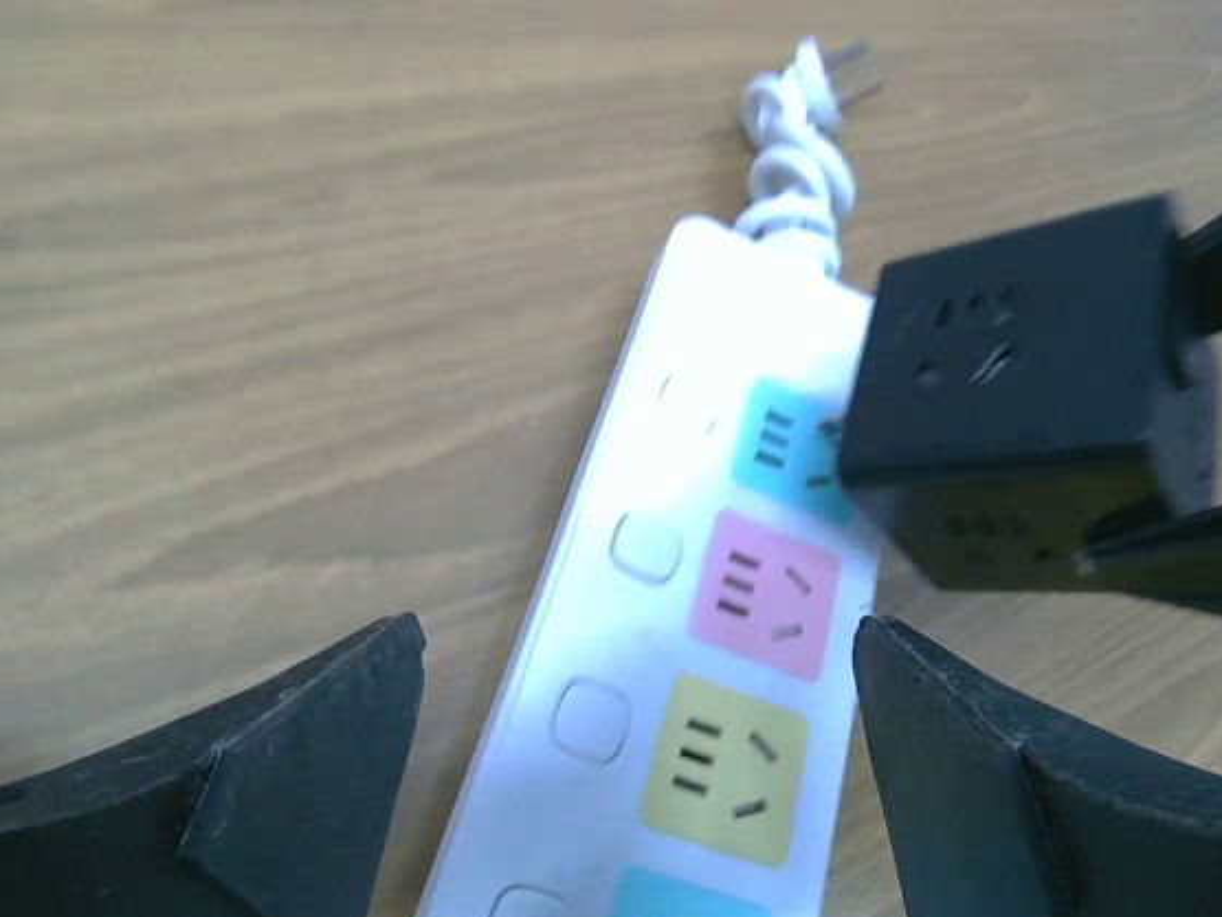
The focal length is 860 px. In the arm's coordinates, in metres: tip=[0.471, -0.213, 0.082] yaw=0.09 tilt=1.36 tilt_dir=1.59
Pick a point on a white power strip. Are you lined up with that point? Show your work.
White power strip: pixel (625, 900)
Going straight down, the gripper lands at: (588, 689)
Error right in the picture ≈ 0.009 m
Error up in the picture ≈ -0.041 m
Picture right, in the arm's axes = (cos(yaw), sin(yaw)) = (cos(0.09), sin(0.09)) = (0.996, 0.090)
Picture up, in the arm's axes = (-sin(yaw), cos(yaw)) = (-0.090, 0.996)
Move = error right × picture right + error up × picture up = 0.009 × (0.996, 0.090) + (-0.041) × (-0.090, 0.996) = (0.013, -0.040) m
Target = tip + move = (0.471, -0.213) + (0.013, -0.040) = (0.484, -0.253) m
Length of the move = √(0.013² + (-0.040)²) = 0.042 m
Lined up (within 0.02 m)? 0.042 ≥ 0.02, so no
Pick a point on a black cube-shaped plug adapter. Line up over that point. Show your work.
Black cube-shaped plug adapter: pixel (1034, 407)
Going straight down, the gripper lands at: (588, 689)
Error right in the picture ≈ 0.061 m
Error up in the picture ≈ 0.036 m
Picture right, in the arm's axes = (cos(yaw), sin(yaw)) = (cos(0.09), sin(0.09)) = (0.996, 0.090)
Picture up, in the arm's axes = (-sin(yaw), cos(yaw)) = (-0.090, 0.996)
Move = error right × picture right + error up × picture up = 0.061 × (0.996, 0.090) + 0.036 × (-0.090, 0.996) = (0.058, 0.041) m
Target = tip + move = (0.471, -0.213) + (0.058, 0.041) = (0.529, -0.172) m
Length of the move = √(0.058² + 0.041²) = 0.071 m
Lined up already (within 0.02 m)? 0.071 ≥ 0.02, so no
